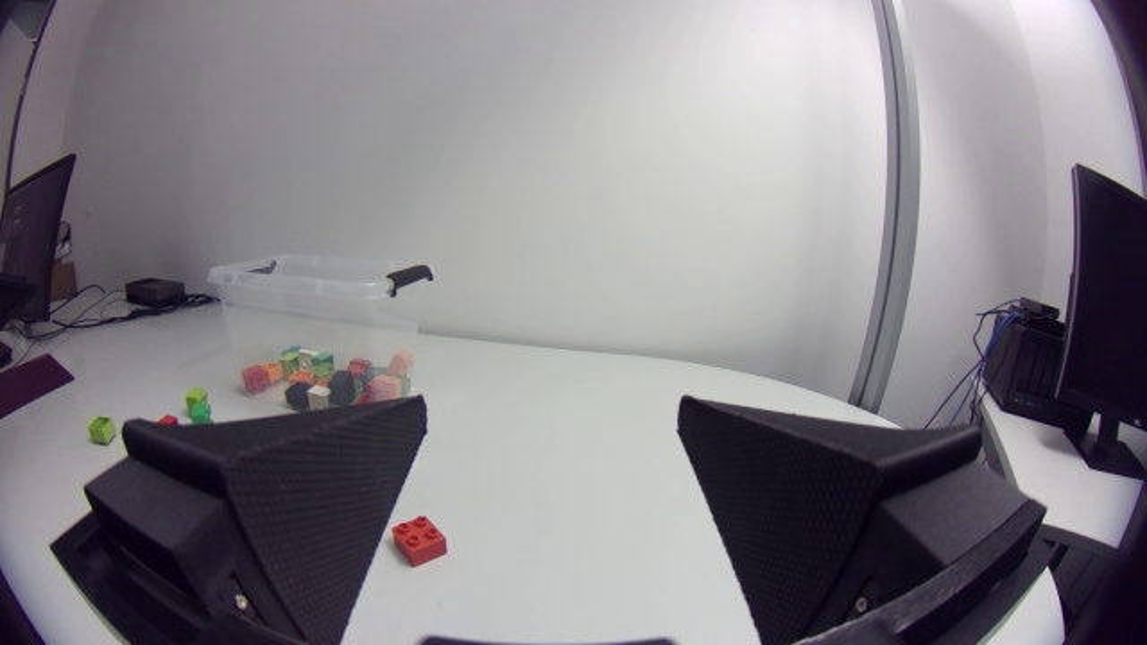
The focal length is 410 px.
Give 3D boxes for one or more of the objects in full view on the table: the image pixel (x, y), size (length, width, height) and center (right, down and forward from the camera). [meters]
- red toy brick: [418, 540], [0.031, 0.030, 0.023], [-0.115, 0.172, 0.262] m

